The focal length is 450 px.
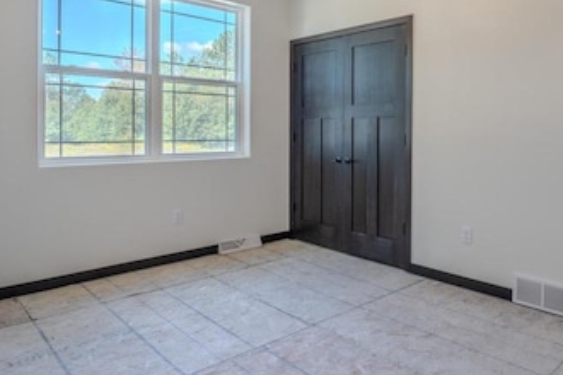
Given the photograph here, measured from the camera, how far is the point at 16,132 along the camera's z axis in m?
3.34

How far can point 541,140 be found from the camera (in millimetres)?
2792

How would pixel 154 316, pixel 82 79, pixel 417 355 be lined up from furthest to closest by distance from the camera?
pixel 82 79 → pixel 154 316 → pixel 417 355

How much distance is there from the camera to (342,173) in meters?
4.27

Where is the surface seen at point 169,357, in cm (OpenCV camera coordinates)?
(-56, 86, 254)

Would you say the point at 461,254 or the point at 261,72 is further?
the point at 261,72

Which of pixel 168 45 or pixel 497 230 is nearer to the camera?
pixel 497 230

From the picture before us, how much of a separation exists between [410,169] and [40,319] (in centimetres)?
278

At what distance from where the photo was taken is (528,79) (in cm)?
281

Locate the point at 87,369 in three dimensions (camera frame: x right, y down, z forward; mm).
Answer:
(-935, 875, 2464)

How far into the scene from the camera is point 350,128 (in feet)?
13.6

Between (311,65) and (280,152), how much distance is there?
975 millimetres

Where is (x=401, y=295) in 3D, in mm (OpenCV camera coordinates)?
(885, 759, 3245)

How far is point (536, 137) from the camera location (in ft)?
9.24

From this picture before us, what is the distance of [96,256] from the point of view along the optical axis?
378 centimetres

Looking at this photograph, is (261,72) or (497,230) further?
(261,72)

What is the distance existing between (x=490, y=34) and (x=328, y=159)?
6.36 feet

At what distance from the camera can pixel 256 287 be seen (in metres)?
3.51

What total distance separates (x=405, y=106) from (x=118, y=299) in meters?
2.60

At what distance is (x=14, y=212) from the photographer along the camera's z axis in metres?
3.39

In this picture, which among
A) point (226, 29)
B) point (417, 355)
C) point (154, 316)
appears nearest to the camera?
point (417, 355)

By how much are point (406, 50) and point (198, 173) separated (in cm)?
217

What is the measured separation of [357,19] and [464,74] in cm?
124
